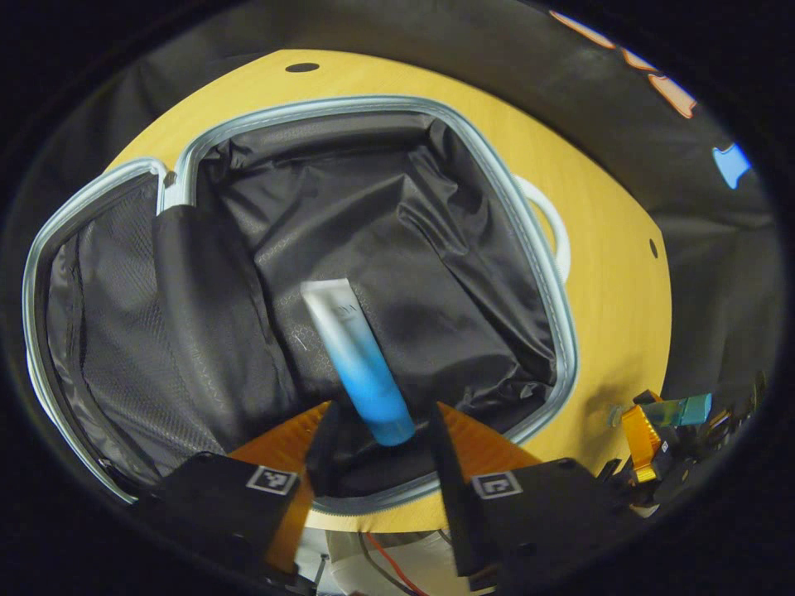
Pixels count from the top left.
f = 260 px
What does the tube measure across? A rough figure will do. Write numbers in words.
Three centimetres.
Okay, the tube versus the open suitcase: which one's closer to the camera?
The tube.
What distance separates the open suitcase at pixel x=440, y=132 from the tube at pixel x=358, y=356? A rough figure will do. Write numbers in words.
Twenty-two centimetres.
